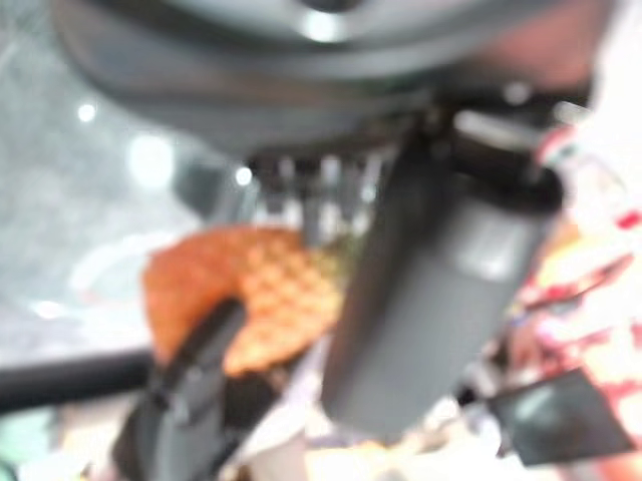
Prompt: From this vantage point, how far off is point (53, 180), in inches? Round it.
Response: 11in

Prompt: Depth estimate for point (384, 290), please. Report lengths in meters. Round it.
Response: 0.06m

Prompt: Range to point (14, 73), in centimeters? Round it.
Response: 20cm

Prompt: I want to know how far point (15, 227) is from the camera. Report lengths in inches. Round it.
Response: 12in

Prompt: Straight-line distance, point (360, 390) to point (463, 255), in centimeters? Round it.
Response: 5cm

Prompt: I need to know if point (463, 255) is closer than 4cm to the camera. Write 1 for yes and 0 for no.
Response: 0

